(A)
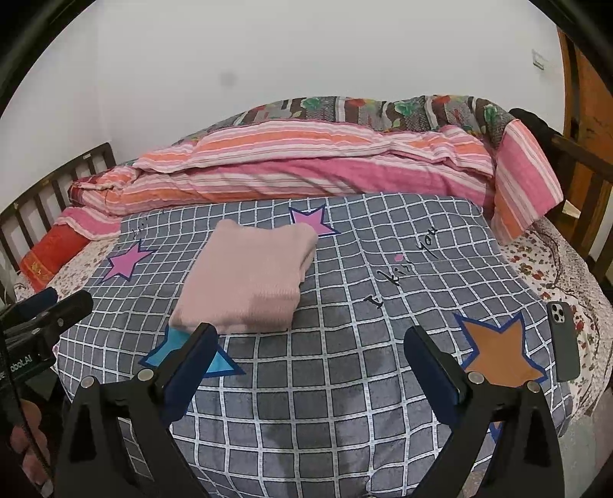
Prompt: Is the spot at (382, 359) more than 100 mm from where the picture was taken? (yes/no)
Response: Yes

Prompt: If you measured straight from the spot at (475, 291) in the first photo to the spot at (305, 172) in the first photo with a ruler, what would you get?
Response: Around 440 mm, point to point.

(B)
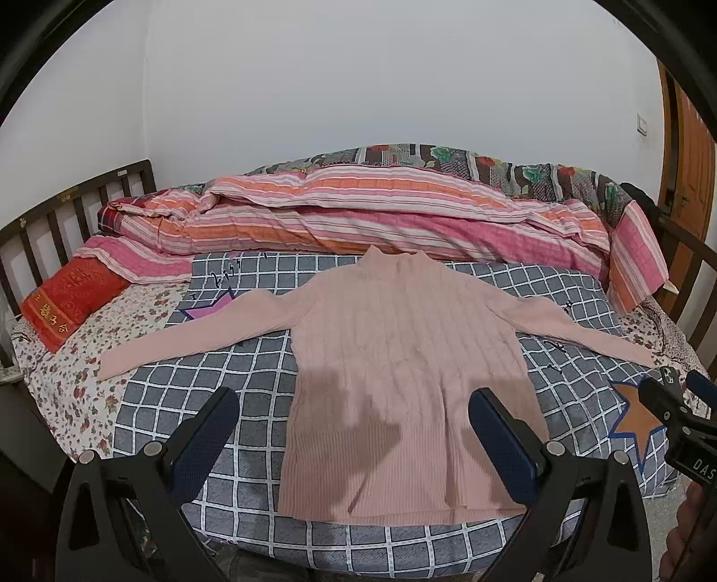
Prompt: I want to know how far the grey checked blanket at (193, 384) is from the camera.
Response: Close to 332 mm.

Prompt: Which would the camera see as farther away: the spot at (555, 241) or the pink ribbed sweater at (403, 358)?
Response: The farther one is the spot at (555, 241).

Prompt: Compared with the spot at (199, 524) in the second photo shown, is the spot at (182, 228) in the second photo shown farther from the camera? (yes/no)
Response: Yes

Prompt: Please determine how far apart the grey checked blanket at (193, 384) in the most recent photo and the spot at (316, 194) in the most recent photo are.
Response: Best guess: 452 mm.

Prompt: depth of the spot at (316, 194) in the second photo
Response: About 562 mm.

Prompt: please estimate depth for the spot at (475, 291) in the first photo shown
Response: Looks like 312 mm.

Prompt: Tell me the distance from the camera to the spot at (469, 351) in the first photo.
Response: 229 mm, roughly.

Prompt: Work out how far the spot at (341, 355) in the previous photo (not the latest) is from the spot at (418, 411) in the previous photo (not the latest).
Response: roughly 115 mm

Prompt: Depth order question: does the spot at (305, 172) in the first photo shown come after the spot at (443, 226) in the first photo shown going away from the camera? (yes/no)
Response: Yes

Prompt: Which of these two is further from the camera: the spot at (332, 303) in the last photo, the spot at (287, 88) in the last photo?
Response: The spot at (287, 88) in the last photo.

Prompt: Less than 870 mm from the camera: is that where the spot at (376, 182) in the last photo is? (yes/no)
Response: Yes

